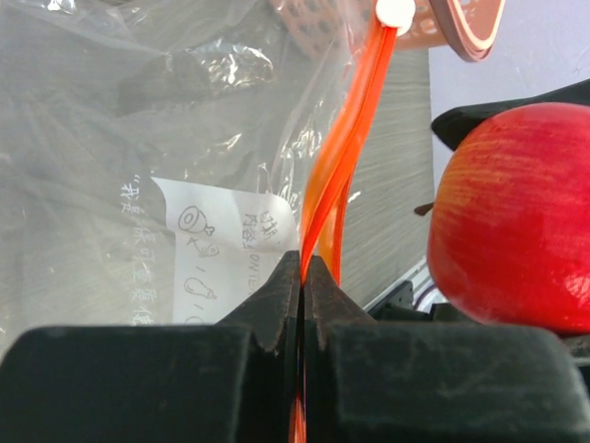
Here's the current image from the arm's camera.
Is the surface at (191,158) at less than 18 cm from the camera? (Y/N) N
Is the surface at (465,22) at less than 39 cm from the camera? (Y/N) Y
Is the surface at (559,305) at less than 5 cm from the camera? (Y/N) N
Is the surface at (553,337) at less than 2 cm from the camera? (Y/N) N
